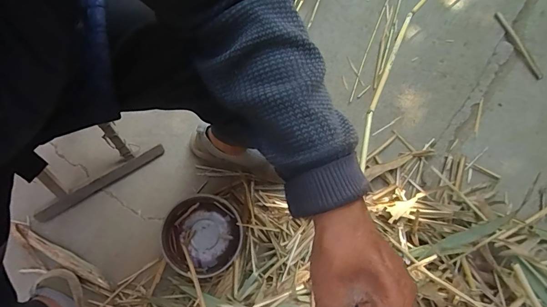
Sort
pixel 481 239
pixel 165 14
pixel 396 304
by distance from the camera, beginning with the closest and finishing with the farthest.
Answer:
pixel 396 304 → pixel 165 14 → pixel 481 239

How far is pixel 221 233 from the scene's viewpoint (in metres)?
0.784

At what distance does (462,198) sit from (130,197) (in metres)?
0.738

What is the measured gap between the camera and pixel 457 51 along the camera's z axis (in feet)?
3.087

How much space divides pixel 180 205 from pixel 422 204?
528 mm

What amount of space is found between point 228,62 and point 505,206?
0.724 metres

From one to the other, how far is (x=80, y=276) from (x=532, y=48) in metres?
1.218

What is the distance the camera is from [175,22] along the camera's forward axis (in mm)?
295

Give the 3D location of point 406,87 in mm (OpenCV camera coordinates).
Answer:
(340, -169, 916)

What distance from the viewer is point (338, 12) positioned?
3.275 ft

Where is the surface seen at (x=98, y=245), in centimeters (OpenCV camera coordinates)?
(-37.6, 19.9, 77.0)

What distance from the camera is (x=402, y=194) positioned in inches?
31.92

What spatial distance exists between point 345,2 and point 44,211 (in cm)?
90.5

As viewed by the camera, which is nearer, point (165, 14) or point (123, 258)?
point (165, 14)

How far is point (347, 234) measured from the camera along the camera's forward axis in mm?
265

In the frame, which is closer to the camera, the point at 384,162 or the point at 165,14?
the point at 165,14

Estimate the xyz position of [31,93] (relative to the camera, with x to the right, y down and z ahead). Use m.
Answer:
(-0.179, -0.044, 0.264)

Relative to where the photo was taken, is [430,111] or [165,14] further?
[430,111]

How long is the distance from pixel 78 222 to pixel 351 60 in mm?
757

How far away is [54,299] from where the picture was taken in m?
0.650

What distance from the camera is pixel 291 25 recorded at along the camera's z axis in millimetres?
288

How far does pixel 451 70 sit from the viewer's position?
92.5 centimetres

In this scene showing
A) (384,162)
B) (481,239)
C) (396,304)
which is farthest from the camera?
(384,162)
